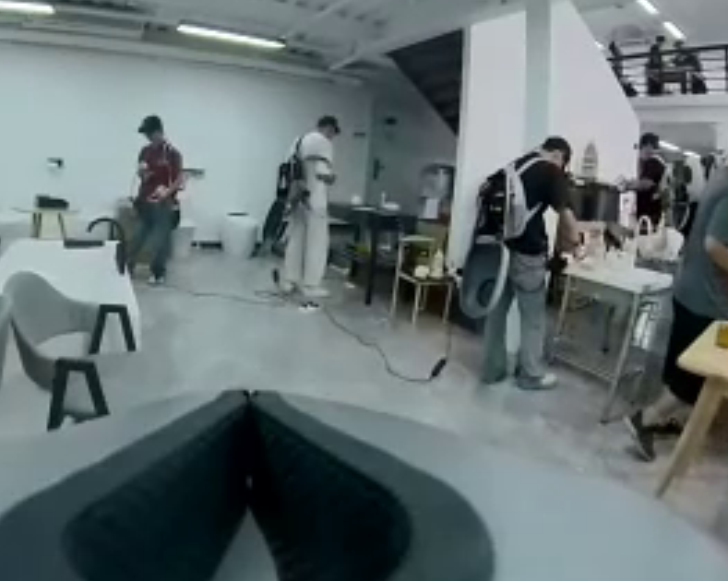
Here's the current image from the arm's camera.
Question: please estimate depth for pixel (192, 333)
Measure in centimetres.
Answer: Estimated at 282.2 centimetres.

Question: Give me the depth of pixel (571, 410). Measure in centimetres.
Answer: 244.2 centimetres.

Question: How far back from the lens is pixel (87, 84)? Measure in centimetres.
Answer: Roughly 364.1 centimetres.

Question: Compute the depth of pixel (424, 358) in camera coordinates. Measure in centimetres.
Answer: Depth: 297.6 centimetres.

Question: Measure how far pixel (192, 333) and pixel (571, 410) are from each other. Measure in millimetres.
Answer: Around 2436 millimetres, point to point.

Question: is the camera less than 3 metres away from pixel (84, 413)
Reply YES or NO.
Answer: YES

